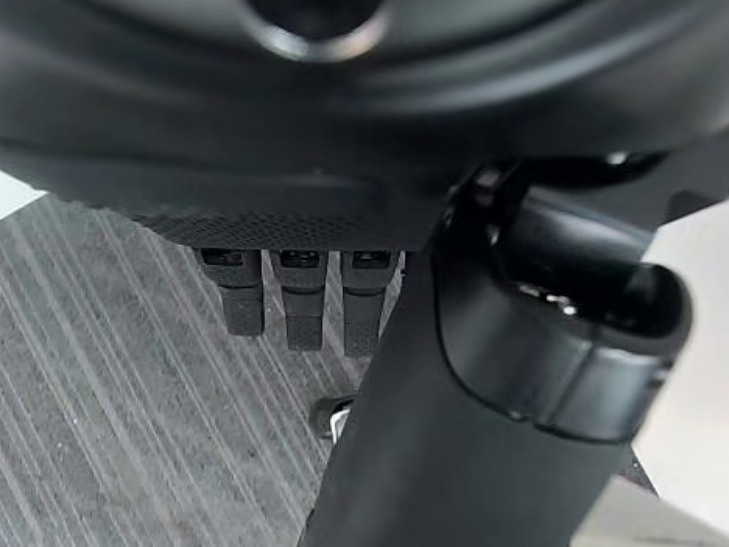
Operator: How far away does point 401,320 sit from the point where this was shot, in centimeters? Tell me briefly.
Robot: The distance between the lens and point 401,320 is 7.1 centimeters.
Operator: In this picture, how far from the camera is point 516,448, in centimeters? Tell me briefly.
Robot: Point 516,448 sits 6.1 centimeters from the camera.
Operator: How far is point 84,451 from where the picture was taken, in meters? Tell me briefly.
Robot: Point 84,451 is at a depth of 0.576 meters.
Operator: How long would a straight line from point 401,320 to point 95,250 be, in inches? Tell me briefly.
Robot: The real-world distance between point 401,320 and point 95,250 is approximately 26.1 inches.
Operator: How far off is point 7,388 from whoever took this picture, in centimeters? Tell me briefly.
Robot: The distance between the lens and point 7,388 is 58.9 centimeters.
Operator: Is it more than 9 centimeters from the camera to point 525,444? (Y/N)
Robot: N
